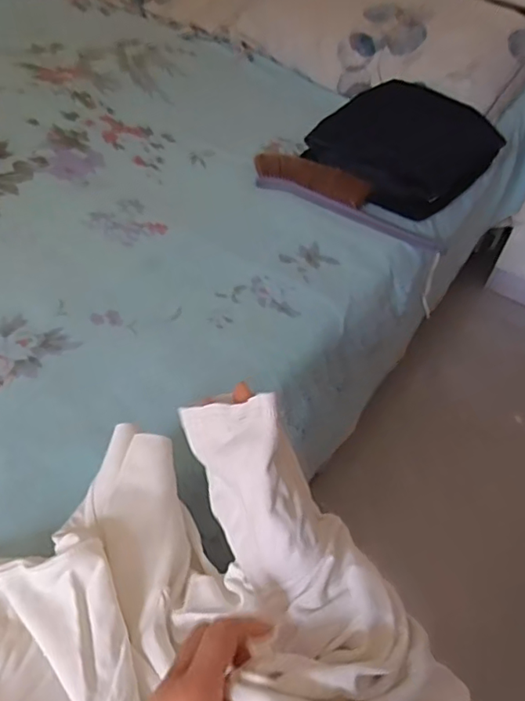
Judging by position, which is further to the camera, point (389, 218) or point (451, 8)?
point (451, 8)

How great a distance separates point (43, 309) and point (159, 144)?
46.3cm

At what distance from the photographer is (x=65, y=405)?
0.643 metres

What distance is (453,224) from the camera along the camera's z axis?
1.008 m

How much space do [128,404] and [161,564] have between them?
215mm

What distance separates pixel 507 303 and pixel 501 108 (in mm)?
560

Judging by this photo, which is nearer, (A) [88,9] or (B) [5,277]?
(B) [5,277]

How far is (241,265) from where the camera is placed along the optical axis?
0.828m

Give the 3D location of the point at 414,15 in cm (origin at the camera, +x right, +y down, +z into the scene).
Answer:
(31.7, -69.7, 116.0)

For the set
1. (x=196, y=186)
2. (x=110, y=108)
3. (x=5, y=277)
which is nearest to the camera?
(x=5, y=277)

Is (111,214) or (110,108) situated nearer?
(111,214)

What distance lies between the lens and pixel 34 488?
56.6 cm

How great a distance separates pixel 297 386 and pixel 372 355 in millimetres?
175

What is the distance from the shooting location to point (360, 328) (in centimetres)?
79.3

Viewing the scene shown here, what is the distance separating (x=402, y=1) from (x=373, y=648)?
1.264 metres

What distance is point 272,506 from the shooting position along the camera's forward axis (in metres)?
0.382

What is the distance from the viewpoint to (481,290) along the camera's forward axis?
1531 mm

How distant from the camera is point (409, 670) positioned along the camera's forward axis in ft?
1.153

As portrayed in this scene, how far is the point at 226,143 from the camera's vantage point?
1061 mm

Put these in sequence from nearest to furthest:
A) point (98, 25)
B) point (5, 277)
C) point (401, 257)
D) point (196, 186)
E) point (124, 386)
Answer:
point (124, 386) → point (5, 277) → point (401, 257) → point (196, 186) → point (98, 25)

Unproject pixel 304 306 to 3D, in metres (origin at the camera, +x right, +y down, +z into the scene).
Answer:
(0.058, -0.061, 0.778)

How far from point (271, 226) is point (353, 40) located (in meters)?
0.584

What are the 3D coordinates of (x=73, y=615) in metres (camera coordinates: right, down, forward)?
(-0.146, 0.204, 0.429)
